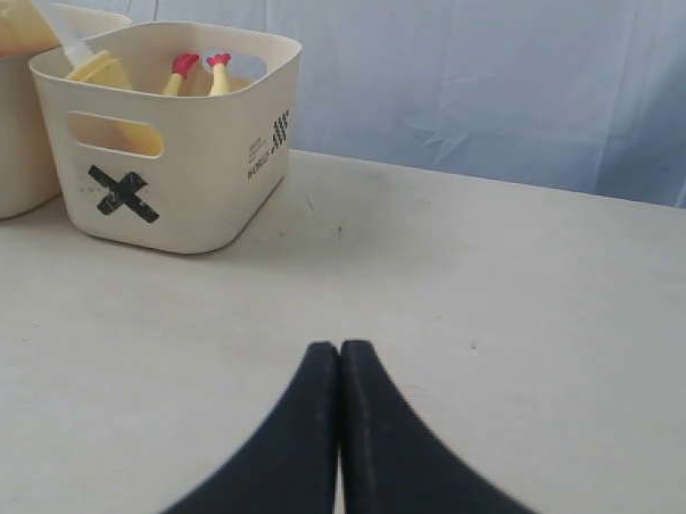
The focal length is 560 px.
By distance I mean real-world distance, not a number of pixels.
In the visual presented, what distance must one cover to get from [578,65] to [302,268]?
455mm

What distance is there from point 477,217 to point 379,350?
0.808 feet

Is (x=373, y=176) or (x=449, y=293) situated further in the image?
(x=373, y=176)

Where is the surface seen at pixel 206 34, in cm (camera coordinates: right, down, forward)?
(-14.8, -24.1, 59.9)

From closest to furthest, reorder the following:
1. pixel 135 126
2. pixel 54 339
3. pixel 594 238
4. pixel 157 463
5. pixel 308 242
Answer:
pixel 157 463 → pixel 54 339 → pixel 135 126 → pixel 308 242 → pixel 594 238

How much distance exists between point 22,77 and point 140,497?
0.34m

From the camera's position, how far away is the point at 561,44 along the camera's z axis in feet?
2.22

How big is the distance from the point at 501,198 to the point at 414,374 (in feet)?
1.05

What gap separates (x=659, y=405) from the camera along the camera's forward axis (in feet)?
1.28

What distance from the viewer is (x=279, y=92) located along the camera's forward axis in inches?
19.98

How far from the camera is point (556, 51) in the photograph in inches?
26.88

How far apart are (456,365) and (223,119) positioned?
0.814 ft

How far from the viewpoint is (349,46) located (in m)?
0.73

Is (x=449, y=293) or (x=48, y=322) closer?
(x=48, y=322)

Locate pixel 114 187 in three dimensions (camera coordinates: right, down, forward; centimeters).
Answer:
(-17.9, -5.5, 43.8)

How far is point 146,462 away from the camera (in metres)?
0.32

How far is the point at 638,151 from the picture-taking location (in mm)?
729

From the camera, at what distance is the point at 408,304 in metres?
0.46

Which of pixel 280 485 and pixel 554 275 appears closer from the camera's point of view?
pixel 280 485

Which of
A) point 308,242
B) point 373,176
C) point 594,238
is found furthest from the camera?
point 373,176

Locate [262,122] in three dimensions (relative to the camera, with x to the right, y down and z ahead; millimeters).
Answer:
(-70, -116, 479)

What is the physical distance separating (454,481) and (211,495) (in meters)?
0.03

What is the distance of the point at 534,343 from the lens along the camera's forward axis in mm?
430
